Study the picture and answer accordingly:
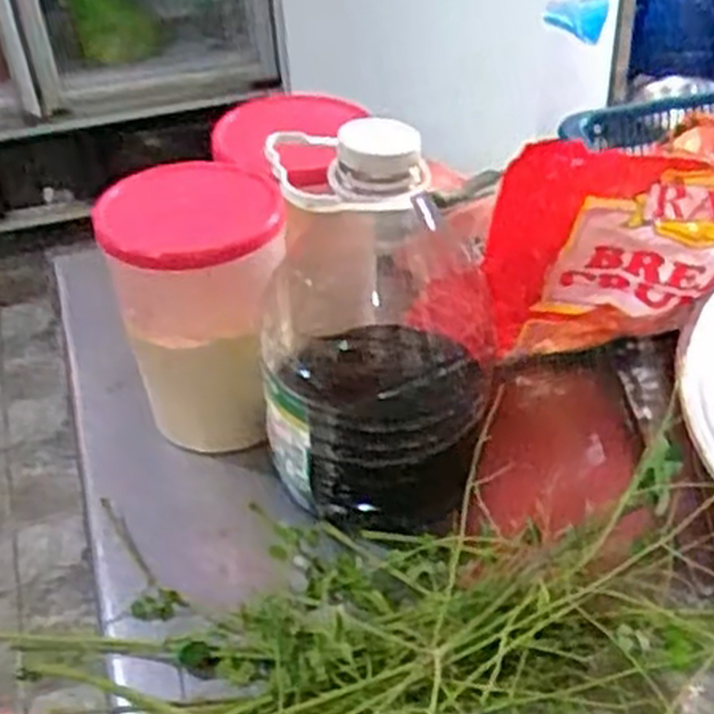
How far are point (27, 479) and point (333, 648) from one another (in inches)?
60.69

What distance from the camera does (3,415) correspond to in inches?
85.64

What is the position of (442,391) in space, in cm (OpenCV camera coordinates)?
(5.6, 2.3, 62.9)

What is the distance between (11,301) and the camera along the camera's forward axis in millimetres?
2521

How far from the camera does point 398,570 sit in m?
0.648

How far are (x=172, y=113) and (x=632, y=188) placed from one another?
193.1 centimetres

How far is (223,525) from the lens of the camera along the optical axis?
71.4 cm

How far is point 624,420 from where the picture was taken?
2.511ft

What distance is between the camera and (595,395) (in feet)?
2.629

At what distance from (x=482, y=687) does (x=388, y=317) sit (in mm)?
328

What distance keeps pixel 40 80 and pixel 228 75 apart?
1.399 ft

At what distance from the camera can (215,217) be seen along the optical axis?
2.199 ft

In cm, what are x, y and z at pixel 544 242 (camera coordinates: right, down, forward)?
(12.4, -7.5, 64.3)

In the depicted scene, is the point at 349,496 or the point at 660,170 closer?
the point at 660,170

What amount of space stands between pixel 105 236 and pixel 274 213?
112 millimetres

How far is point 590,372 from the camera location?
2.757 ft

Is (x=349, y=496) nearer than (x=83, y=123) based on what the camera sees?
Yes

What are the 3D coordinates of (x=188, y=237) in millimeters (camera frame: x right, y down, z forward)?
(-109, -77, 649)

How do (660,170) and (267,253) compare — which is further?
(267,253)

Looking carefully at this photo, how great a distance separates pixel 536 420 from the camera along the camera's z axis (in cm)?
79.6

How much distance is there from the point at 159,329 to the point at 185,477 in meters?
0.135

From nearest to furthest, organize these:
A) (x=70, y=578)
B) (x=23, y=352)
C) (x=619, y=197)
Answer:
(x=619, y=197) < (x=70, y=578) < (x=23, y=352)

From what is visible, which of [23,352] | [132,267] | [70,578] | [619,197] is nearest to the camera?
[619,197]
